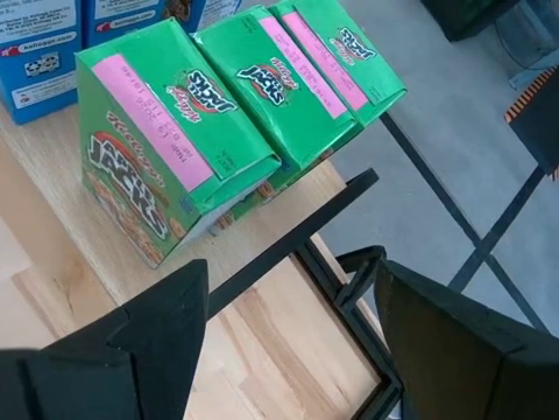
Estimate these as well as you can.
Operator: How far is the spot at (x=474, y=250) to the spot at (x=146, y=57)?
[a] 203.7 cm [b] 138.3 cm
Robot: a
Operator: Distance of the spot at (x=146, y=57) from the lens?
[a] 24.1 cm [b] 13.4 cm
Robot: b
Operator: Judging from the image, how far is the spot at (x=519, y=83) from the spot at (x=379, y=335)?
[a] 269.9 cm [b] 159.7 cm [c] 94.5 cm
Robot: a
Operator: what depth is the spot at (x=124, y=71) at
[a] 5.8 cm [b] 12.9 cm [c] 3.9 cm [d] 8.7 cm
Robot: b
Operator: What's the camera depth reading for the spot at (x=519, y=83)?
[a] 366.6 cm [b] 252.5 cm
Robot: b
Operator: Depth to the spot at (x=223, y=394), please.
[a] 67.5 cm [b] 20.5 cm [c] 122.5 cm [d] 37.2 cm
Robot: d
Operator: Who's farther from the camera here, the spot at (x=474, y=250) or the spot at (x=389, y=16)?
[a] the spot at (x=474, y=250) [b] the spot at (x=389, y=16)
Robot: b
